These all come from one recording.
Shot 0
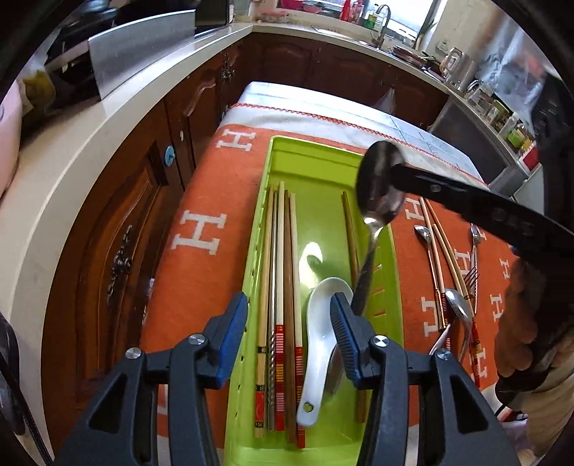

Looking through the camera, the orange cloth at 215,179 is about 23.0 cm away.
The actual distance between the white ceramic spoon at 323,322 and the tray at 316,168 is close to 16.8 cm.
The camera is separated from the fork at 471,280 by 22.0 cm.
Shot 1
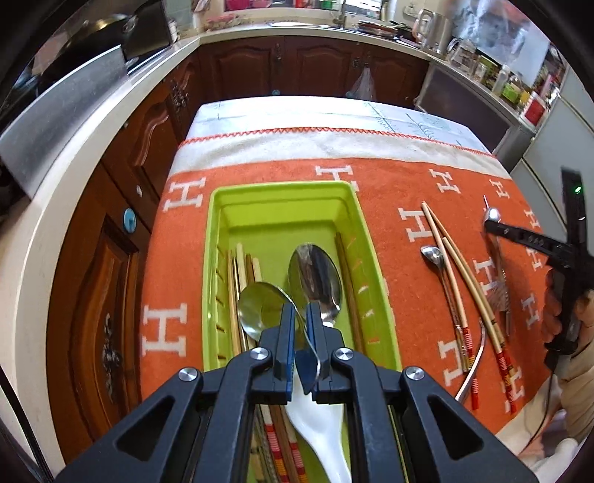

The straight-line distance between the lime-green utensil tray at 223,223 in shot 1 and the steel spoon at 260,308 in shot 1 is 8.4 cm.
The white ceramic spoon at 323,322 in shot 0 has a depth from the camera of 16.5 cm.
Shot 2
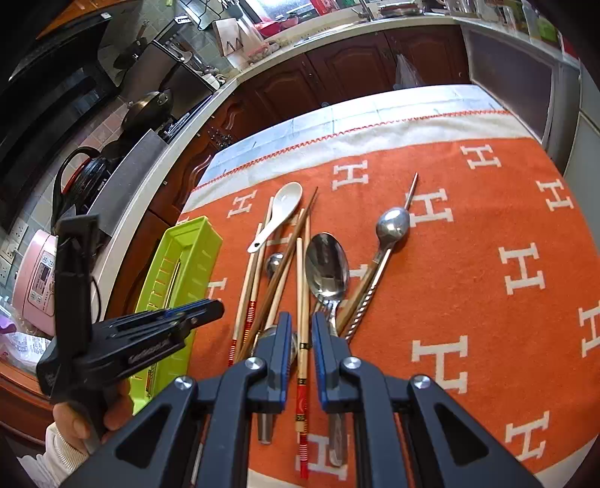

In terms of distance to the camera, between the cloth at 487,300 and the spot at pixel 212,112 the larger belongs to the spot at pixel 212,112.
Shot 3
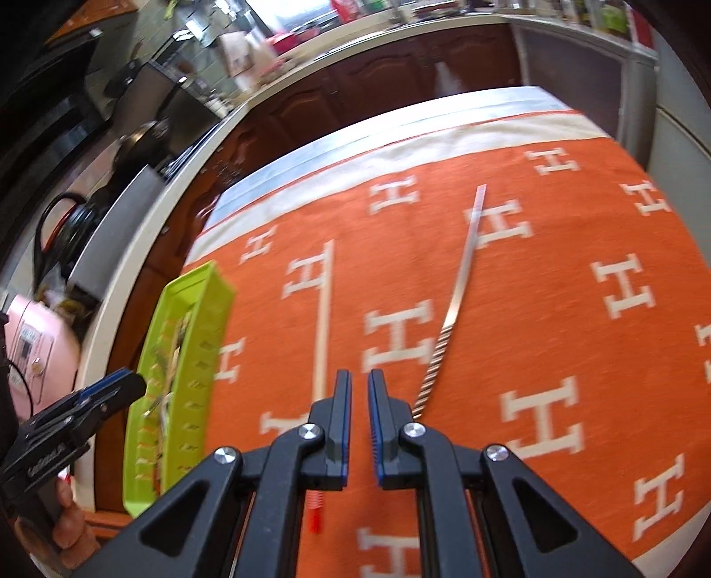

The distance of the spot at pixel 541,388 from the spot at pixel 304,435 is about 13.1 cm.
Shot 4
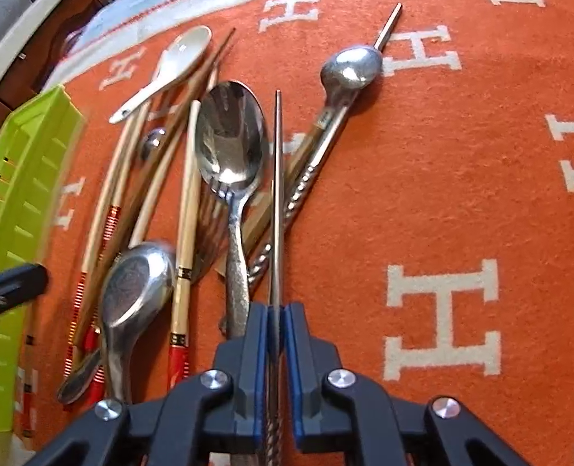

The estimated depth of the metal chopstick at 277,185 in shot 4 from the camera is 15.1 cm.
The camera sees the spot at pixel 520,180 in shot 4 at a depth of 12.4 cm.
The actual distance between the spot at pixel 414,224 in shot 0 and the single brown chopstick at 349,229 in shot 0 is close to 10.7 cm.
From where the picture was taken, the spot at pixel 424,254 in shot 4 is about 12.9 cm away.
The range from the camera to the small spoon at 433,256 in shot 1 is 20.4 cm.
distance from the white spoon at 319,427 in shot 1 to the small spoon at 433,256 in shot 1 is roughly 18.8 cm
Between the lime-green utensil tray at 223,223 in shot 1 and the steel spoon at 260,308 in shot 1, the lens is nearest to the steel spoon.
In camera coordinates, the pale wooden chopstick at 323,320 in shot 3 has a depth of 21.5 cm.
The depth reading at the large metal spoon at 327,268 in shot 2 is 20.0 cm.
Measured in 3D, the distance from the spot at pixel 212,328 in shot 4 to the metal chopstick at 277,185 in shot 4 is 7.1 cm.
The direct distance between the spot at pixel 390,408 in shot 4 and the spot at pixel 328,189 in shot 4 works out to 10.5 cm.
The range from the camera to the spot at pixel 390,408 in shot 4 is 6.9 cm.
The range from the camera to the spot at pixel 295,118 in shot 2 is 44.0 cm.
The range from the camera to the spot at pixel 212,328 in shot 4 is 14.8 cm.
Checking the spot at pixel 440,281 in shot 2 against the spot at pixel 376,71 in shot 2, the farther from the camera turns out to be the spot at pixel 376,71 in shot 2.
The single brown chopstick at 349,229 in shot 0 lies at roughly 22.6 cm from the camera.
